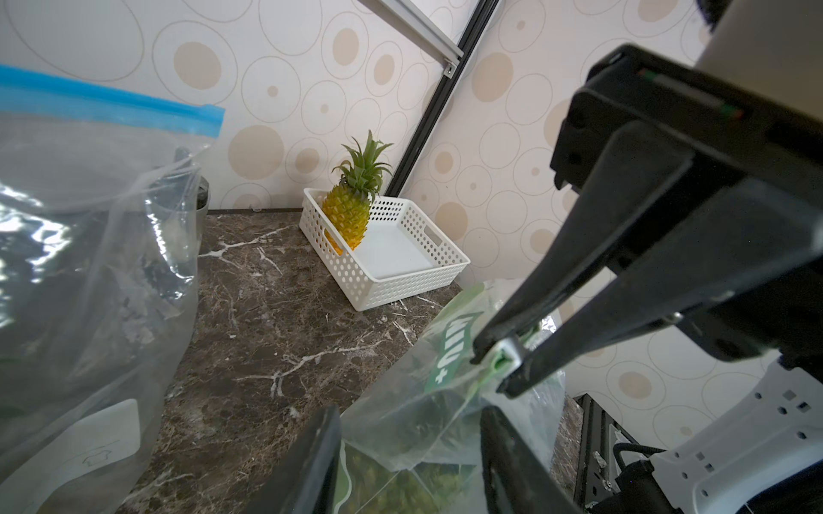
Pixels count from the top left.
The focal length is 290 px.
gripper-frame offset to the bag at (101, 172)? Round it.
4 inches to the left, 3 inches up and 2 inches forward, relative to the hand.
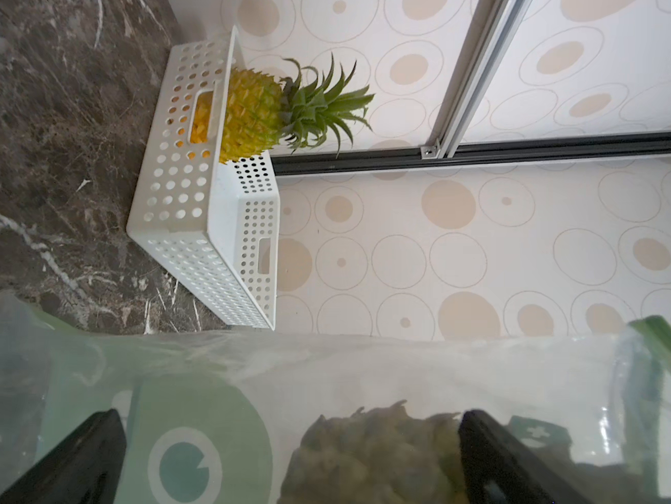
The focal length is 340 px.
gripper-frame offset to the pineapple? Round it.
0 inches to the left, 1 inch up and 13 inches forward, relative to the hand.
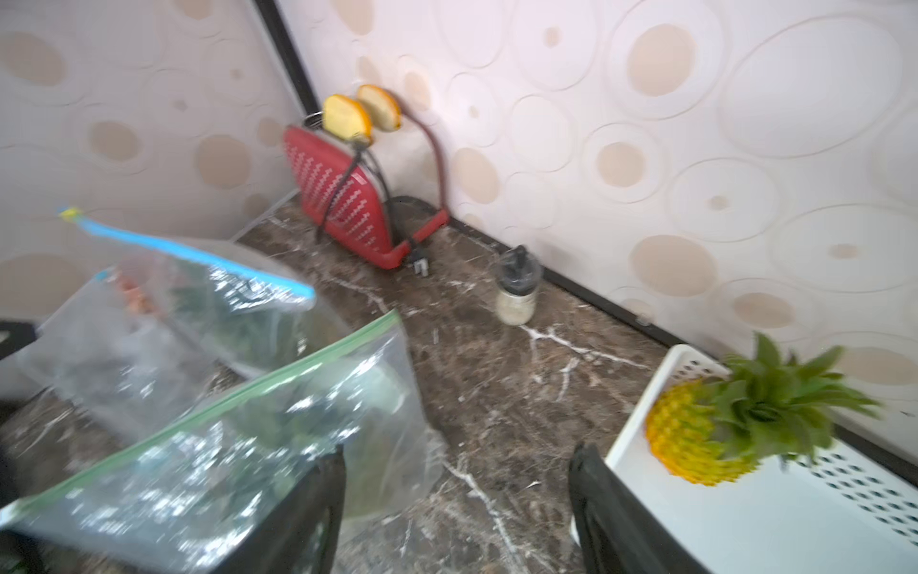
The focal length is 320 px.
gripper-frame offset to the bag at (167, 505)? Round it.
8 inches to the left, 5 inches down and 3 inches forward, relative to the hand.
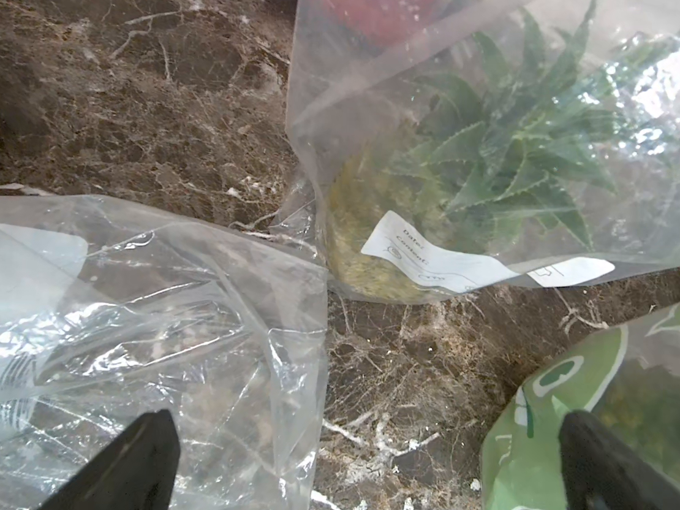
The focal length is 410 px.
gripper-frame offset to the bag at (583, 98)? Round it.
3 inches to the right, 2 inches up and 3 inches forward, relative to the hand.
